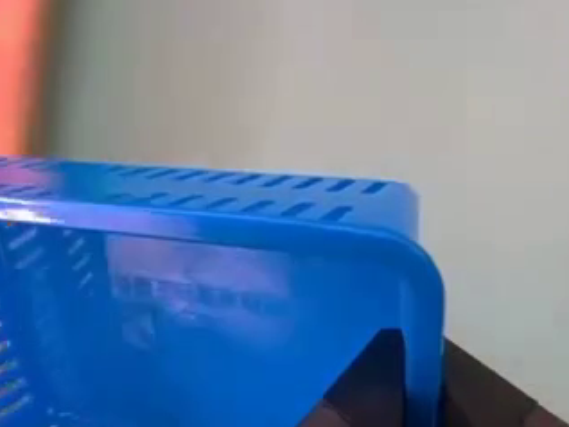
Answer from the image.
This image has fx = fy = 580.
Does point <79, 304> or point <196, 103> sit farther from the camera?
point <196, 103>
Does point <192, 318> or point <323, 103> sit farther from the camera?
point <323, 103>
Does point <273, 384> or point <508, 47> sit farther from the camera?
point <508, 47>
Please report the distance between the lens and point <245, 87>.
34.9 cm
